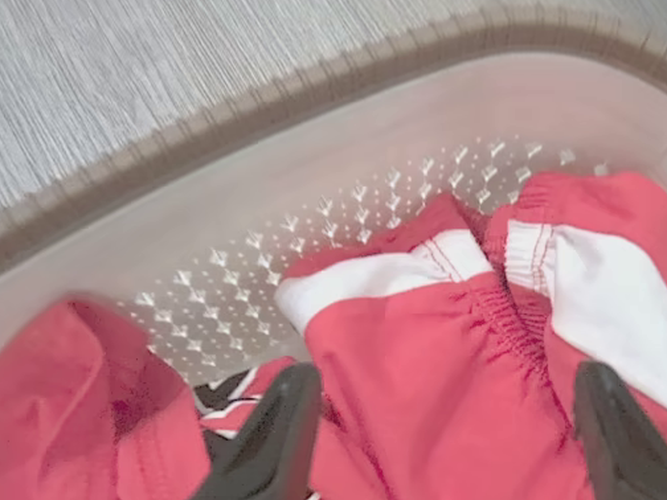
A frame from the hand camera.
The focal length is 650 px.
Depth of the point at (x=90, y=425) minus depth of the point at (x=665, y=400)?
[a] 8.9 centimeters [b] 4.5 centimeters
b
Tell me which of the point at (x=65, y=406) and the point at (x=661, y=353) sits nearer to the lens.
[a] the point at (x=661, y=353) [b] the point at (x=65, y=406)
a
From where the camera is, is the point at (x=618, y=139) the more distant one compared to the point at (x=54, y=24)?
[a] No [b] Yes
a
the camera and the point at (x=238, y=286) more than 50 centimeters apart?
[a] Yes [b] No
b
